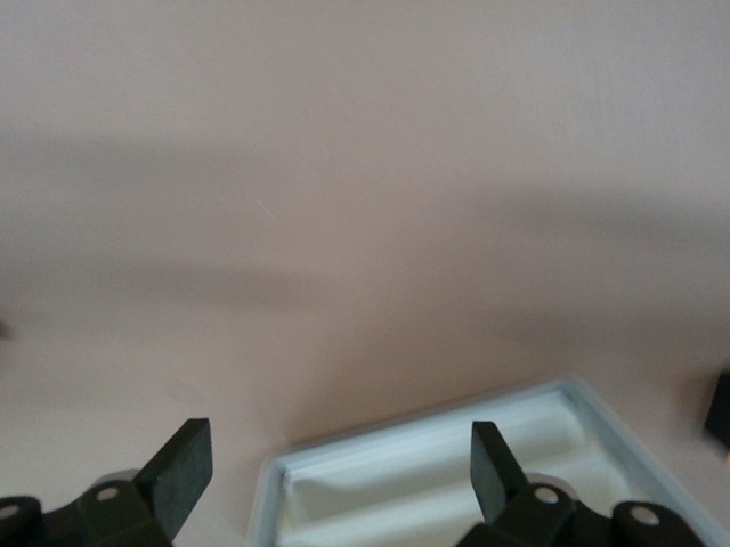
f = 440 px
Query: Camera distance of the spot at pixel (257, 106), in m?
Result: The spot at pixel (257, 106) sits about 0.307 m away.
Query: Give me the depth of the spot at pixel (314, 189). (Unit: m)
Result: That's 0.329 m.
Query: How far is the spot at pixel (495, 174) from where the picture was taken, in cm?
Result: Close to 32.9 cm.
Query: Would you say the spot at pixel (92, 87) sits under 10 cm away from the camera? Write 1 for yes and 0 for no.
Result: 0
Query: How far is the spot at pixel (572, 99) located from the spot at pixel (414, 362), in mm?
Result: Approximately 237 mm.
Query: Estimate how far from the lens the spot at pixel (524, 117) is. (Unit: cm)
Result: 31.5 cm from the camera.
